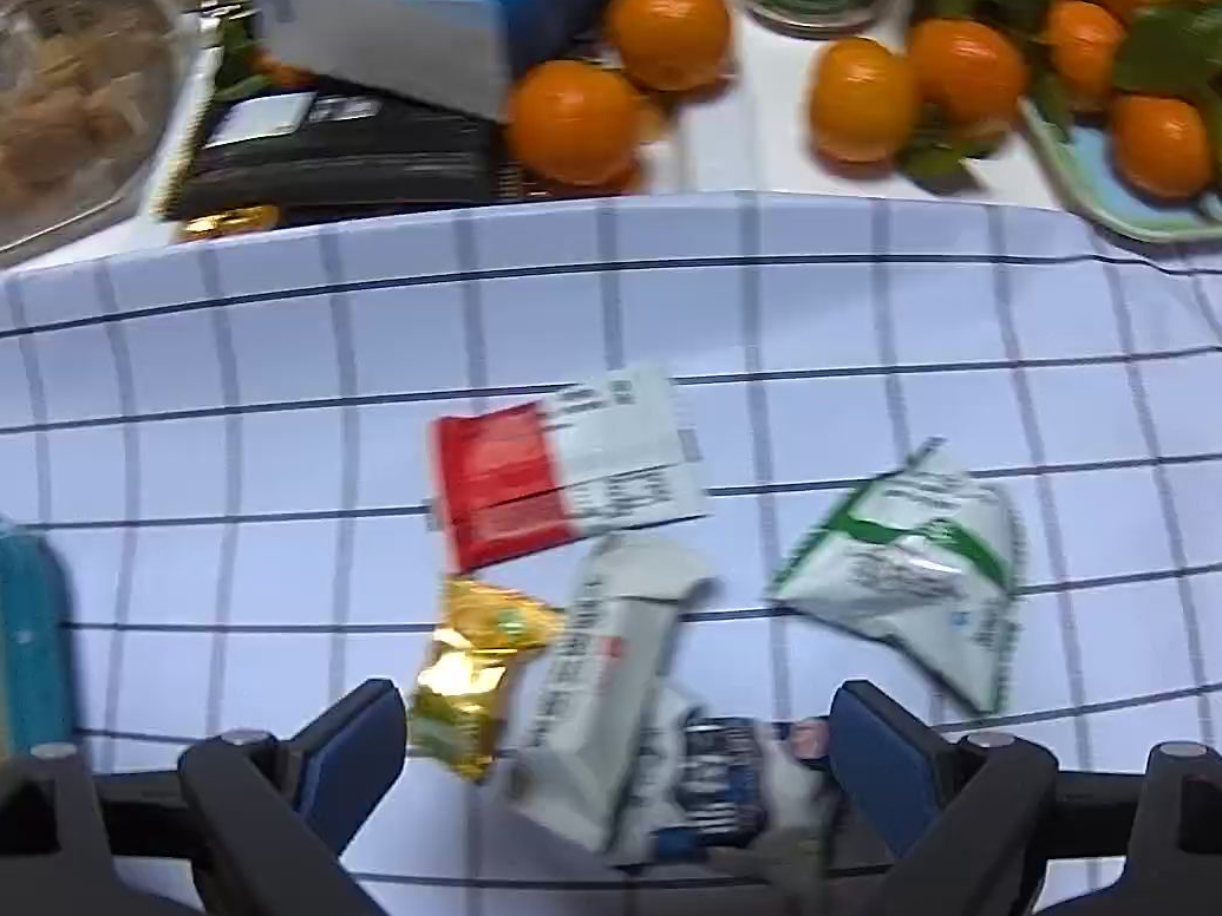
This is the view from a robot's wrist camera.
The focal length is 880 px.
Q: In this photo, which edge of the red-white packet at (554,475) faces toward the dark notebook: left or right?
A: left
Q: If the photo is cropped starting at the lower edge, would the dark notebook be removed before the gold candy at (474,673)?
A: no
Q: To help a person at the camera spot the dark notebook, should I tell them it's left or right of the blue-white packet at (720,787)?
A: left
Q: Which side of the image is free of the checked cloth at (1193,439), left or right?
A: left
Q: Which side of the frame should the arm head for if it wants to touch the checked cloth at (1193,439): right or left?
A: right
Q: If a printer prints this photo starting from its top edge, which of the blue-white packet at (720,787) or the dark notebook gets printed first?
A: the dark notebook
